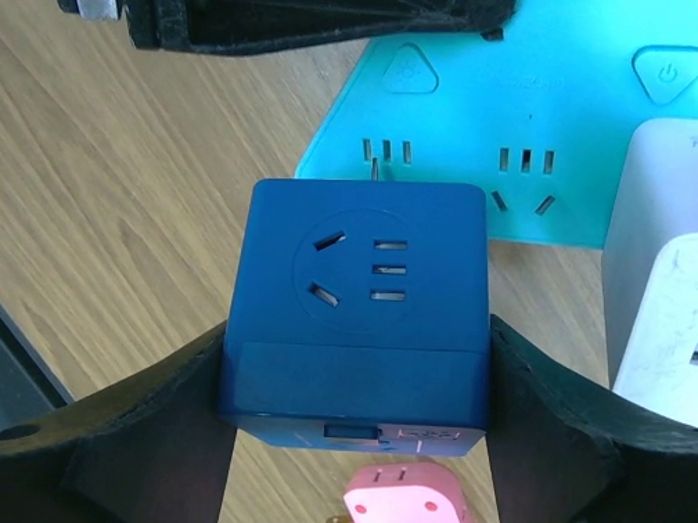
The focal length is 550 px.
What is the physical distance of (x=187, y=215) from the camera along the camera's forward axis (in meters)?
0.25

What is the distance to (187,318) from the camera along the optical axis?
10.71 inches

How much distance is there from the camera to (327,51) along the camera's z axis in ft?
0.64

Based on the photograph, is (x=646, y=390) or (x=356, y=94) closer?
(x=646, y=390)

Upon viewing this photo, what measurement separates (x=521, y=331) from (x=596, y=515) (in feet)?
0.51

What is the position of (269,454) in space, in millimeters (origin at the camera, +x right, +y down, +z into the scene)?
(-42, 102, 292)

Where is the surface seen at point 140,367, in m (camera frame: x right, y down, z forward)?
(-0.111, 0.056, 0.297)

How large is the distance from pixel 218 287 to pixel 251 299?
13.4 centimetres

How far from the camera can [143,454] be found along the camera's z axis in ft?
0.28

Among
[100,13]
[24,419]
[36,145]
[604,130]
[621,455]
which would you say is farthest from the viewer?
[24,419]

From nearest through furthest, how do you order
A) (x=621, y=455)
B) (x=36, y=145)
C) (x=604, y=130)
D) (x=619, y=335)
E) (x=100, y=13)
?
(x=621, y=455), (x=100, y=13), (x=619, y=335), (x=604, y=130), (x=36, y=145)

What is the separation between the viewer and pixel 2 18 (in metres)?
0.24

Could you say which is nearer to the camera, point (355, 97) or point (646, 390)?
point (646, 390)

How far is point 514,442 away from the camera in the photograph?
0.11 metres

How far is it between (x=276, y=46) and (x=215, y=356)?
0.07 meters

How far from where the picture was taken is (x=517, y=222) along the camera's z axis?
0.539 feet

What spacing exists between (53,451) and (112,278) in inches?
9.11

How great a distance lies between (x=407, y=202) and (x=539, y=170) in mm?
44

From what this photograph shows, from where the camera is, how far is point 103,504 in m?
0.07

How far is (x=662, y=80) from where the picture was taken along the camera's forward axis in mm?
130

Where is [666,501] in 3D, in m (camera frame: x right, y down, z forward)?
(0.030, 0.023, 0.050)

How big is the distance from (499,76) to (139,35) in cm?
8.8

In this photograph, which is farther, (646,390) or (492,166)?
(492,166)
